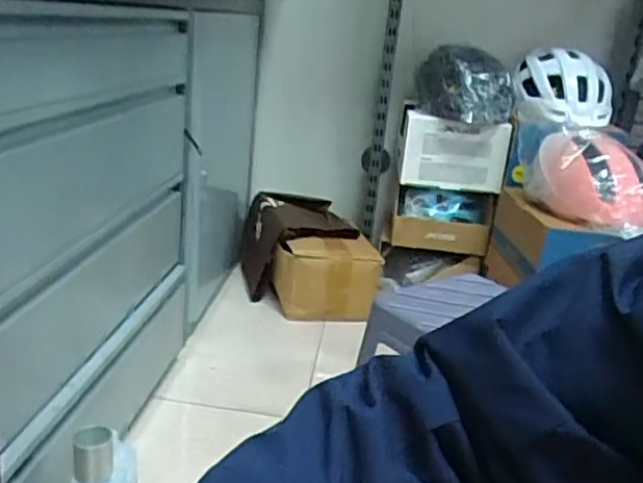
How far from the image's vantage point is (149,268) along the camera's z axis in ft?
3.869

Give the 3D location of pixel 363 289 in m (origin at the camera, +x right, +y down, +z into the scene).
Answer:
(0.094, 0.108, 1.456)

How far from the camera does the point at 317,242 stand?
143.7 centimetres

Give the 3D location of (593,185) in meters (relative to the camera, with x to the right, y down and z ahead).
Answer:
(0.465, -0.095, 1.113)

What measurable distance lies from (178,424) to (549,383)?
2.901 feet

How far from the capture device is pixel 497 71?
1.297m

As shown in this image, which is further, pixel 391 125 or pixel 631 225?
pixel 391 125

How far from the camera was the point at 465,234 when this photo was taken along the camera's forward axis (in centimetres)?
144.2

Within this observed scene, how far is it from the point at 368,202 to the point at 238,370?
22.79 inches

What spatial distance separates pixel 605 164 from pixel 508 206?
0.197 meters

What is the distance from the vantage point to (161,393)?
44.89 inches

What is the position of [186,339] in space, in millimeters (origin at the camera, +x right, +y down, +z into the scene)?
(-267, 195, 1290)

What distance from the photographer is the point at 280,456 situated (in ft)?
1.056

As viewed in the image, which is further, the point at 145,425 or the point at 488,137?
the point at 488,137

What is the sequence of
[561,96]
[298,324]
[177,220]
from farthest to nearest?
[298,324], [561,96], [177,220]

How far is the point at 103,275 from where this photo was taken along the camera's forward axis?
3.822ft

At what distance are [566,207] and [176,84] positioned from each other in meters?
0.693

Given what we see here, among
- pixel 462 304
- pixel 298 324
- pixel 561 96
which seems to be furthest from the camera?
pixel 298 324

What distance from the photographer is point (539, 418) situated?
303 millimetres

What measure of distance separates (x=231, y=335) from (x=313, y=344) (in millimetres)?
182

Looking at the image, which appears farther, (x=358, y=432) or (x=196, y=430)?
(x=196, y=430)

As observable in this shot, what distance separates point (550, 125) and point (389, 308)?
0.550 m

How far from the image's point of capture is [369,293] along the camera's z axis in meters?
1.460
